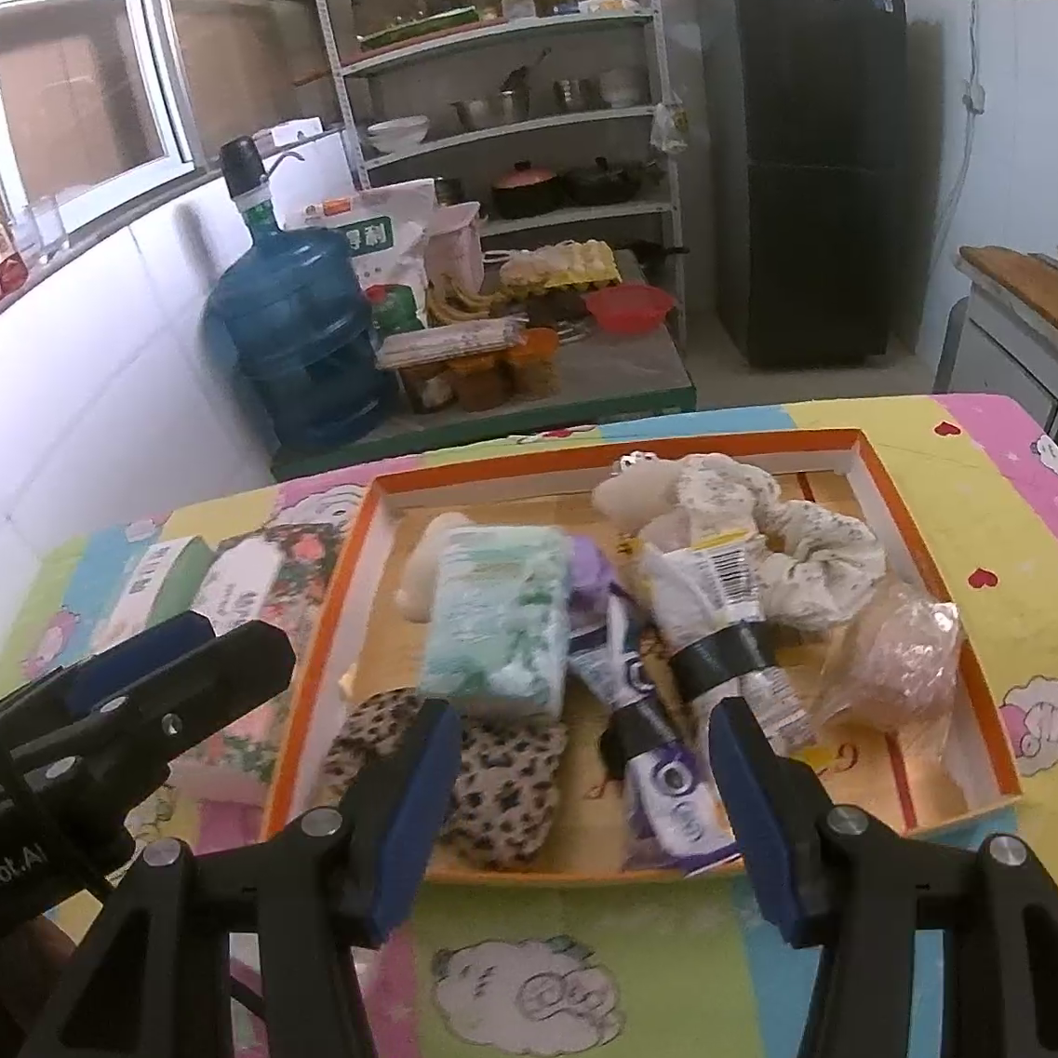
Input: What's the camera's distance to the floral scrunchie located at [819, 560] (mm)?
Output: 234 millimeters
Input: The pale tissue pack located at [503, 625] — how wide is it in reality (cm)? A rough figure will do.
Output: 6 centimeters
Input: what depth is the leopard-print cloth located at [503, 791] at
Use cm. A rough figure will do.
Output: 19 centimeters
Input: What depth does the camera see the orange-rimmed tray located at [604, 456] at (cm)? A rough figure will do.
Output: 33 centimeters
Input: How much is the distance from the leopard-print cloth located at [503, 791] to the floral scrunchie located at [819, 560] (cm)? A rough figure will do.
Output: 16 centimeters
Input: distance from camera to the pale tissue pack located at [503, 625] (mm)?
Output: 210 millimeters
